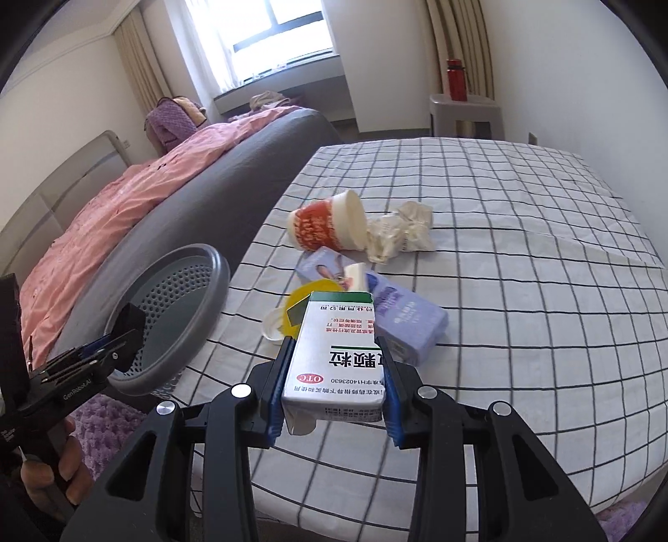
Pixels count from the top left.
**Which is the far one, point <241, 207> or point <348, 145>? Reply in plain English.**
That would be point <241, 207>.

**Figure out whether point <439, 80> or point <309, 101> is nearer the camera. Reply in plain English.**
Point <439, 80> sits closer.

**Looking at this photo, would you say point <377, 307> is nearer to the camera than point <344, 404>? Reply YES or NO.**
NO

